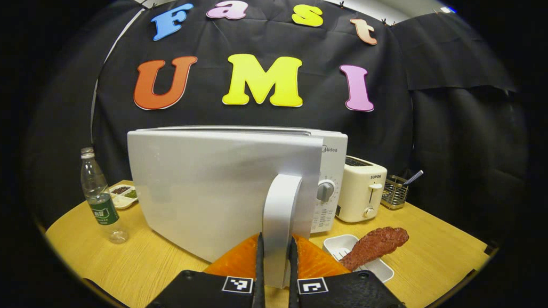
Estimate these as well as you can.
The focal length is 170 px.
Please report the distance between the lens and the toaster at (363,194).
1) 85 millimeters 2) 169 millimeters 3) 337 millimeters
3
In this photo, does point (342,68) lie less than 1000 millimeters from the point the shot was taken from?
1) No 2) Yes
2
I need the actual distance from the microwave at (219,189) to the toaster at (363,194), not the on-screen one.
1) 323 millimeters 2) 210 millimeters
1
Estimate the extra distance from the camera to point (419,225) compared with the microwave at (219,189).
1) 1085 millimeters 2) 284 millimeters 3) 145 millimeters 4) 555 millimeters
3
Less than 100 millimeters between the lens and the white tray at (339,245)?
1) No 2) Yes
1
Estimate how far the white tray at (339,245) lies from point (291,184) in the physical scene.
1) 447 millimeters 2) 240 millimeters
2
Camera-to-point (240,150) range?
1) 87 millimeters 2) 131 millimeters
2
